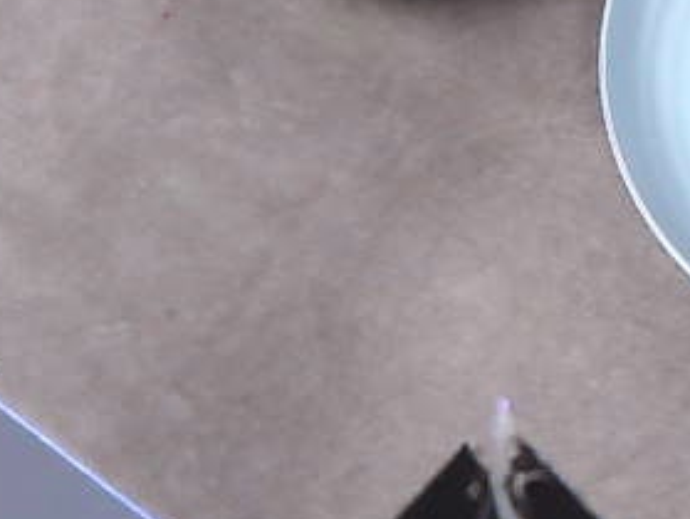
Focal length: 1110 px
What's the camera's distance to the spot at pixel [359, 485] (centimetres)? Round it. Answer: 34 centimetres.
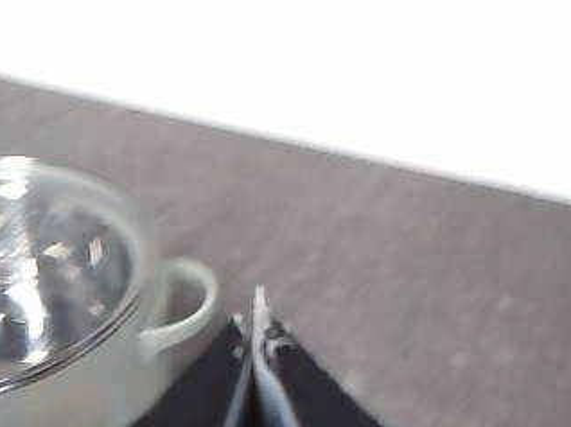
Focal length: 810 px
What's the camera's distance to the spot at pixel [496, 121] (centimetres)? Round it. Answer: 80 centimetres.
